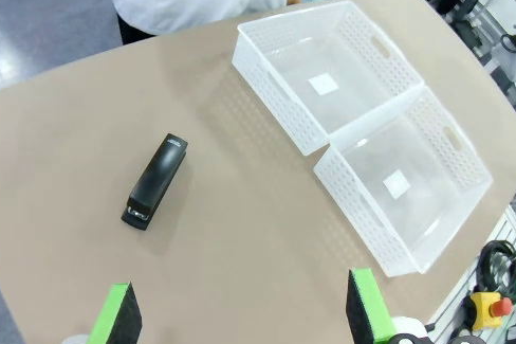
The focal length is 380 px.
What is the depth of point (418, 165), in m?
0.60
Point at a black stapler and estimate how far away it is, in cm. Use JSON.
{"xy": [151, 187], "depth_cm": 41.4}
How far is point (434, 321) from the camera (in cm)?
63.3
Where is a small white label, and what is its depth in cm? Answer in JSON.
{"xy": [395, 182], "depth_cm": 57.2}
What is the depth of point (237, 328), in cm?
42.1
